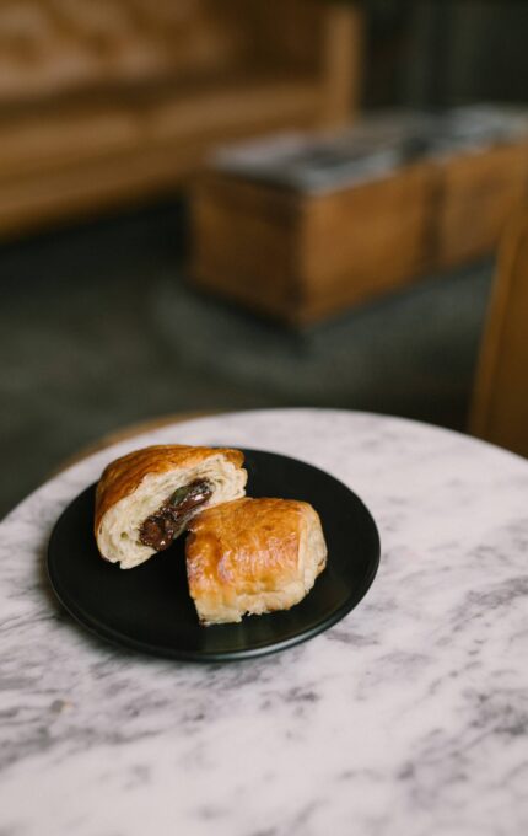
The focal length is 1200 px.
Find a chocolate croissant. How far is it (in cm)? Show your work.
Location: (160, 497)
Edge pixels: (96, 535), (240, 451)
Apparent span = sqrt((240 - 96)**2 + (535 - 451)**2) = 167 px
Real span ~ 9.6 cm
Distance = focal length * real span / apparent span = 1200 * 9.6 / 167 = 69.0 cm
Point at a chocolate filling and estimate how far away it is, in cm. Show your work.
Location: (173, 515)
Edge pixels: (144, 545), (206, 481)
Apparent span = sqrt((206 - 144)**2 + (545 - 481)**2) = 89 px
Real span ~ 5.2 cm
Distance = focal length * real span / apparent span = 1200 * 5.2 / 89 = 70.1 cm
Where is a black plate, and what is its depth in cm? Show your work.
Location: (163, 578)
Edge pixels: (60, 600), (377, 546)
Apparent span = sqrt((377 - 60)**2 + (600 - 546)**2) = 322 px
Real span ~ 18.0 cm
Distance = focal length * real span / apparent span = 1200 * 18.0 / 322 = 67.1 cm
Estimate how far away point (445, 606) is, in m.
0.69
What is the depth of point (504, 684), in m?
0.64
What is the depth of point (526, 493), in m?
0.77
